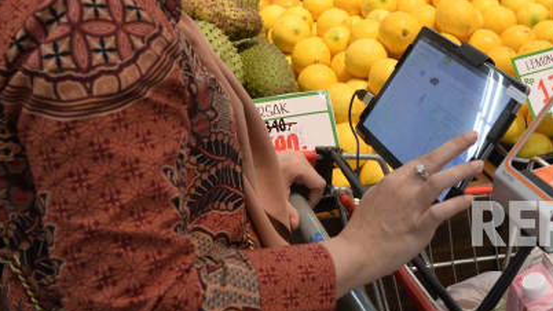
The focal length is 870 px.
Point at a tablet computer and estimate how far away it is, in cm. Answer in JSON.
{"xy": [440, 103], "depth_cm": 99.0}
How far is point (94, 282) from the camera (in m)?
0.679
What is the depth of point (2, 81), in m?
0.678
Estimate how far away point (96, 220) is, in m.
0.671
